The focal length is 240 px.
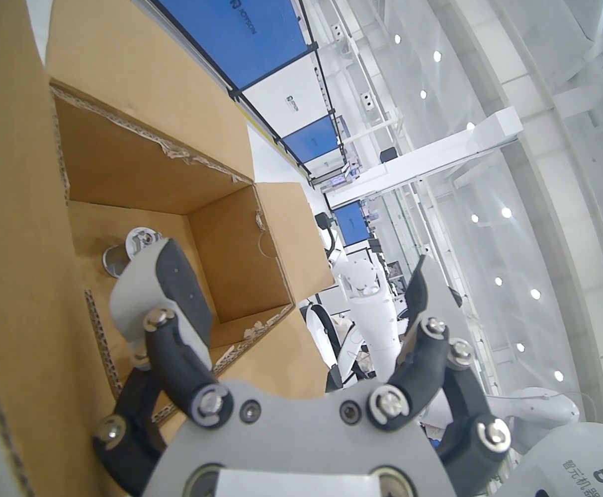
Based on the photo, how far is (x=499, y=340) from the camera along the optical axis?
579.2cm

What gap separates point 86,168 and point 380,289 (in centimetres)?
56.6

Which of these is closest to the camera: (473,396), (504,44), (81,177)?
(473,396)

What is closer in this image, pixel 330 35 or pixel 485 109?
pixel 485 109

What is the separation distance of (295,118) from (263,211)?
365.8 centimetres

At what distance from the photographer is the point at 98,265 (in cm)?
27.8

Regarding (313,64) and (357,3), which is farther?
(357,3)

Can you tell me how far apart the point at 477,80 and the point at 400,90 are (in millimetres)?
1855

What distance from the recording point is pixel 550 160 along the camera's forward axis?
3719 mm

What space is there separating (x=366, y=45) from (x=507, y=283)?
6.882 meters

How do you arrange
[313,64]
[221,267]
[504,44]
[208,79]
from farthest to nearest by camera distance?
[504,44] → [313,64] → [221,267] → [208,79]

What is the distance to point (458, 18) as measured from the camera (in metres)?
3.932

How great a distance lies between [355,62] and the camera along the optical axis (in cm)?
539.1

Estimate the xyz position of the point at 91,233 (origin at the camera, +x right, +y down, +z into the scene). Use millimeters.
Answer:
(-259, -18, 281)

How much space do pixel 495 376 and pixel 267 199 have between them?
26.030ft

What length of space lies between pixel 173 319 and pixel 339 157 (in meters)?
5.540

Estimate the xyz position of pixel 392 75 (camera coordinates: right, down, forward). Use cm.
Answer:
(227.0, -433.8, 571.0)

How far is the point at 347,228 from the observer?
6.289m

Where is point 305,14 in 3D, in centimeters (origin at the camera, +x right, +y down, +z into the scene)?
(3.6, -218.3, 206.7)

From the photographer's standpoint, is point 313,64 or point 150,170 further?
point 313,64

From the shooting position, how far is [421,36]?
475.5 cm

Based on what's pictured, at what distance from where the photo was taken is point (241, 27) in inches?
79.48

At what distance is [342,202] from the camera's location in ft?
20.179
